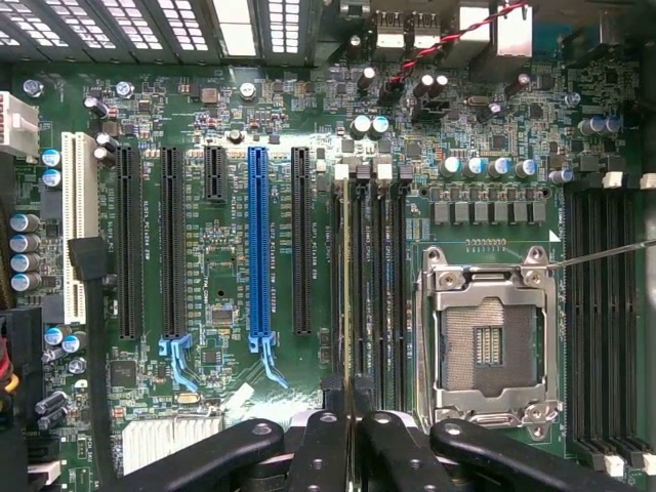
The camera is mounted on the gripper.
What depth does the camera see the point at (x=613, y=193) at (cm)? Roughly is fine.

The point at (x=613, y=193) sits about 21 centimetres away.

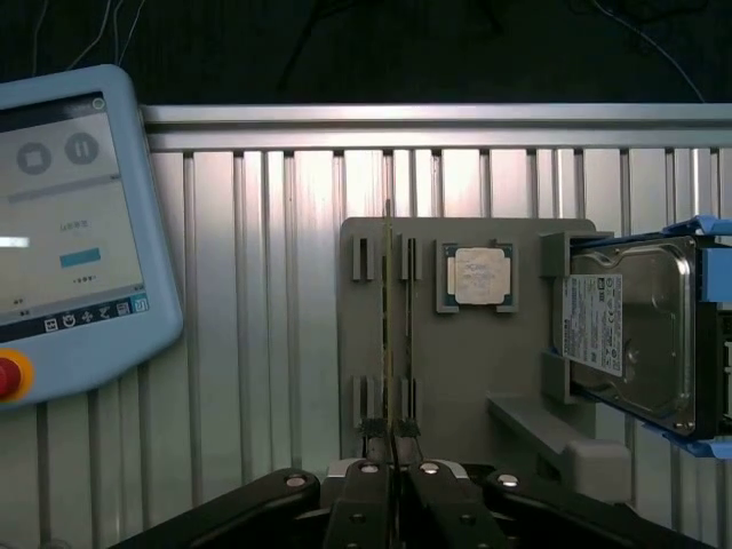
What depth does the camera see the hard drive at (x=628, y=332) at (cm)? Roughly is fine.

The hard drive at (x=628, y=332) sits about 26 centimetres away.

